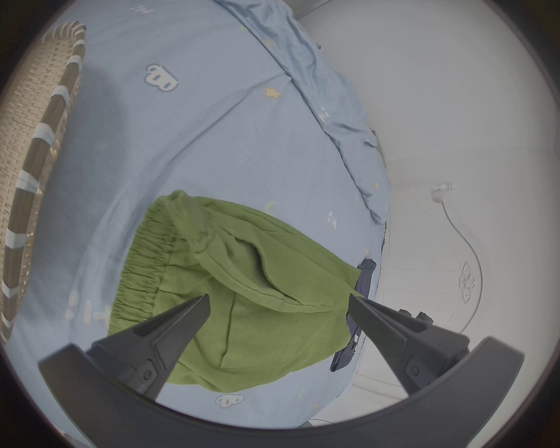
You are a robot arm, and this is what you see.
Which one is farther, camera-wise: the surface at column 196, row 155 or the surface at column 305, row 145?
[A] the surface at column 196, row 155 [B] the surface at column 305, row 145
[B]
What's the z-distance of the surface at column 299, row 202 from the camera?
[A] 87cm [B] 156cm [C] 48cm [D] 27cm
[D]
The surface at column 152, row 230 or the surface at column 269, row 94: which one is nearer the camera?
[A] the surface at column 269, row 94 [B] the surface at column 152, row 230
[B]
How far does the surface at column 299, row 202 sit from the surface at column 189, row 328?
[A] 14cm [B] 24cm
[B]
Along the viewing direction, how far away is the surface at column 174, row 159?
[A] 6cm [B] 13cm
[B]
